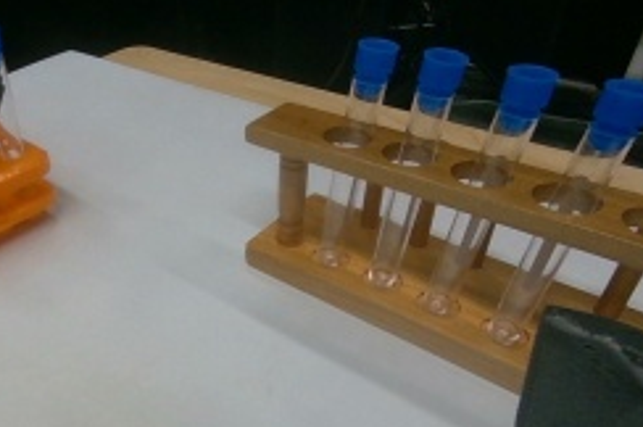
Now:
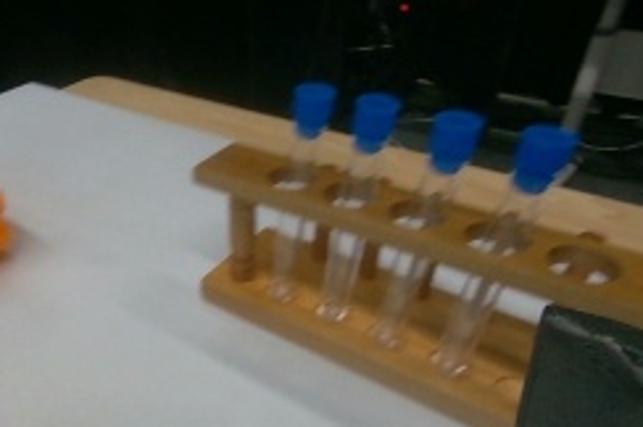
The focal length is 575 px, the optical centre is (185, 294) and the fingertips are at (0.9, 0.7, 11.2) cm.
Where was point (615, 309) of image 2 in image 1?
out of view
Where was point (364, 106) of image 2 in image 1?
[430, 60]
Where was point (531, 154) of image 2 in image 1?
[613, 107]
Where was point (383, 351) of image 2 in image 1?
[434, 318]
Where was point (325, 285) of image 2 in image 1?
[375, 251]
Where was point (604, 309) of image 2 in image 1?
out of view
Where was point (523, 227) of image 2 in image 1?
[595, 189]
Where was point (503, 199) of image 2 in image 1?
[573, 161]
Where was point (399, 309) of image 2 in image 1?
[451, 277]
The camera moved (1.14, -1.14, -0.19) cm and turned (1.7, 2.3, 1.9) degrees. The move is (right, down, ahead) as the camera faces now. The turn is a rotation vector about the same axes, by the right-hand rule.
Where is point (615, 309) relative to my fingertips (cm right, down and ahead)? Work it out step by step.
Match in image 1: out of view, so can't triangulate
Depth by eye: about 18.7 cm
Right of the camera = (x - centre x) * depth / focal length = (615 - 185) * 18.7 / 575 = 14.0 cm
Down from the camera = (y - centre y) * depth / focal length = (309 - 294) * 18.7 / 575 = 0.5 cm
From the fingertips = (right, down, depth) - fingertips = (14.0, 0.5, 18.7) - (0.9, 0.7, 11.2) = (13.1, -0.2, 7.5) cm
Would closing now pinch that exact spot? no
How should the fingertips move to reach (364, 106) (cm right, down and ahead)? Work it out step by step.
Match in image 1: (430, 60)
Lens distortion: small
With the camera's turn undone = (430, 60) rotated by (-1.7, -2.3, -1.9) degrees = (393, 76)
Disparity in y = 76 - 106 = -30 px
Pixels from centre = 76 - 294 = -218 px
Depth = (focal length * move down - pixels from centre * move ahead) / disparity = (575 * (-1.14) - (-218) * (-0.19)) / (-30) = (-655.5 - 41.42) / (-30) = -696.92 / (-30) = 23.2 cm
Right of the camera = (x - centre x) * depth / focal length = (364 - 185) * 23.2 / 575 = 7.2 cm
Down from the camera = (y - centre y) * depth / focal length = (106 - 294) * 23.2 / 575 = -7.6 cm
From the fingertips = (right, down, depth) - fingertips = (7.2, -7.6, 23.2) - (0.9, 0.7, 11.2) = (6.3, -8.3, 12.0) cm
Would closing now pinch that exact spot? no
